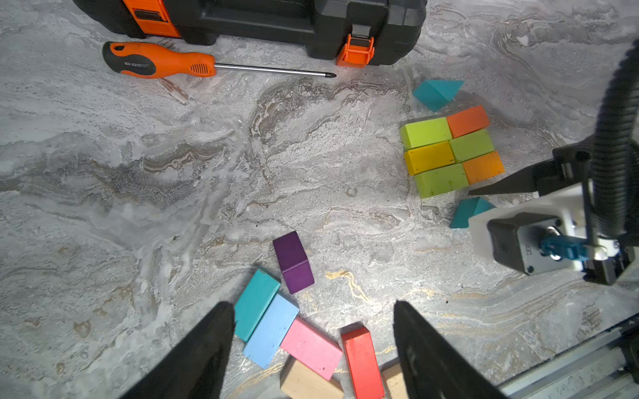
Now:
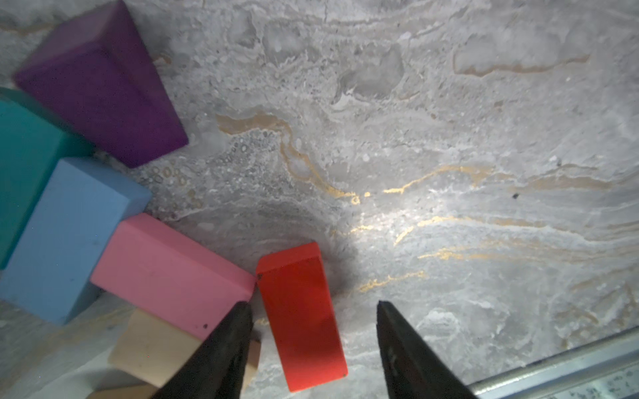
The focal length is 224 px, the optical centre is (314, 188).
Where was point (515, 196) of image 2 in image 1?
[447, 302]
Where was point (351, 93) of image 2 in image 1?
[375, 260]
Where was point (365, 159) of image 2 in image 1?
[382, 287]
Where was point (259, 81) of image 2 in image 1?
[341, 257]
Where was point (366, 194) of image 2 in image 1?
[384, 302]
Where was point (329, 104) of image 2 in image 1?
[367, 265]
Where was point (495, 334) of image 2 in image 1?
hidden
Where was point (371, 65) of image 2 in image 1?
[381, 249]
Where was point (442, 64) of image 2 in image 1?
[408, 248]
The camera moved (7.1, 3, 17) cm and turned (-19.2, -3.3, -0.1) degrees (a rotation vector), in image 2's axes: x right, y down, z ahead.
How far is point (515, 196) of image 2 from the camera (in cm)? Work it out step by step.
Same point in image 1: (447, 302)
Lens distortion: small, but non-square pixels can throw off triangulation
Depth ≈ 11.6 cm
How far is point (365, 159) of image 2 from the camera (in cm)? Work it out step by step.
Same point in image 1: (382, 287)
Lens distortion: small, but non-square pixels can throw off triangulation
Depth ≈ 10.7 cm
